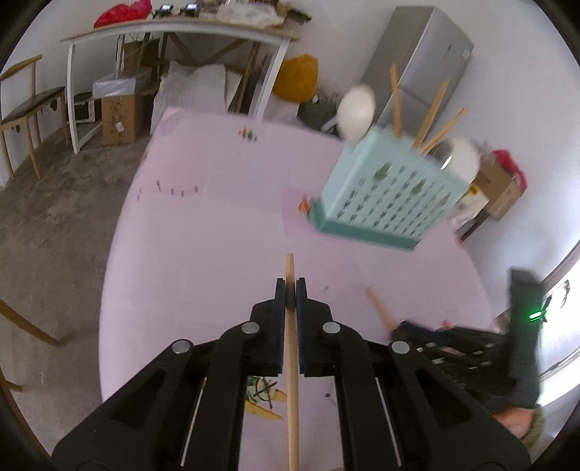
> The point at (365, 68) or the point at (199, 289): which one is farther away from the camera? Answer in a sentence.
The point at (365, 68) lies farther out.
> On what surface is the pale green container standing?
It is standing on a pale, pinkish-white tabletop.
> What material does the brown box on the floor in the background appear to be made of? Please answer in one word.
Cardboard
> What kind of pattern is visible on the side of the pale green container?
The side of the container shows rows of small, repeated marks.
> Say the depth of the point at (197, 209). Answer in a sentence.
I'd estimate 23.7cm.
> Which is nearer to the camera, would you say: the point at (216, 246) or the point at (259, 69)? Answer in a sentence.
The point at (216, 246) is nearer the lens.
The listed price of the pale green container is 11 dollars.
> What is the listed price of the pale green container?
The listed price of the container is 11 dollars.
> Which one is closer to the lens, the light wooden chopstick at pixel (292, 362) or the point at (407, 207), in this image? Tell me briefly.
Should be the light wooden chopstick at pixel (292, 362).
